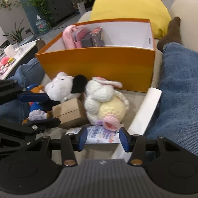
the orange box at <99, 67> depth estimate (cm): 22.7
depth to the white flat box at <146, 112> (cm): 16.9
the cluttered side table at <16, 58> camera distance (cm): 65.7
